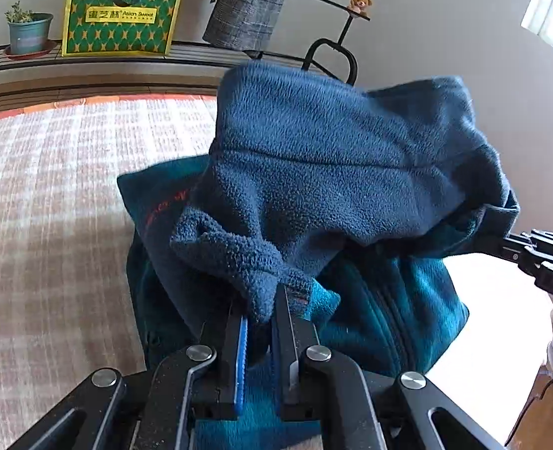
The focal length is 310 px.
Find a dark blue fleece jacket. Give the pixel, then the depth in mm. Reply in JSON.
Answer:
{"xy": [336, 179], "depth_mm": 142}

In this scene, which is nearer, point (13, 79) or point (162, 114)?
point (162, 114)

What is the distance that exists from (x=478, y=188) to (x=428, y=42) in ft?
4.591

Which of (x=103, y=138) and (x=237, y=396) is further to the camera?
(x=103, y=138)

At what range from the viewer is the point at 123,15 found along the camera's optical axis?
2.182 feet

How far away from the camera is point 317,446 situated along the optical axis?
19.7 centimetres

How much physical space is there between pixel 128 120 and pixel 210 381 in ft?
1.418

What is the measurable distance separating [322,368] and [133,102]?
0.501 meters

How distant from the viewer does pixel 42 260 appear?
219mm

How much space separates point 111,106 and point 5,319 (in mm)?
364

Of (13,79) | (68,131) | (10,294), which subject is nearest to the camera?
(10,294)

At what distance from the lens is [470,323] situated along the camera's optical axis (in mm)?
354

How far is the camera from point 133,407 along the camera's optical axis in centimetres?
6.0

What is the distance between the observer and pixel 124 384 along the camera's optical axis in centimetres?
6.4

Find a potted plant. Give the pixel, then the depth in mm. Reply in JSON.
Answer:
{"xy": [27, 32], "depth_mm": 545}

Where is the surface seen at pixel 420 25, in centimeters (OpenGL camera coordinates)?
(71.7, 95.7, -113.8)

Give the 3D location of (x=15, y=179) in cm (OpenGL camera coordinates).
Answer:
(-30.2, 5.2, -25.8)

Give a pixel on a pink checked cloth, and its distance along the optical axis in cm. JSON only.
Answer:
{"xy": [7, 249], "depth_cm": 20.8}

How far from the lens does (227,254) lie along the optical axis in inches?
4.11

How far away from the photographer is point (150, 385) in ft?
0.219
